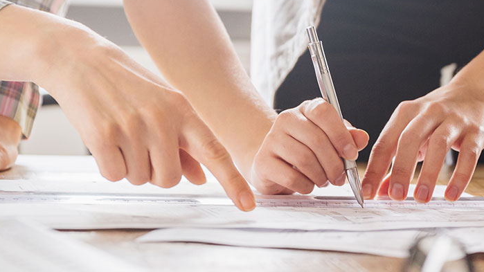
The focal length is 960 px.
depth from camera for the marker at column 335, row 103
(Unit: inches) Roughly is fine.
32 in

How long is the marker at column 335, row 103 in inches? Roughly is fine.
6 in

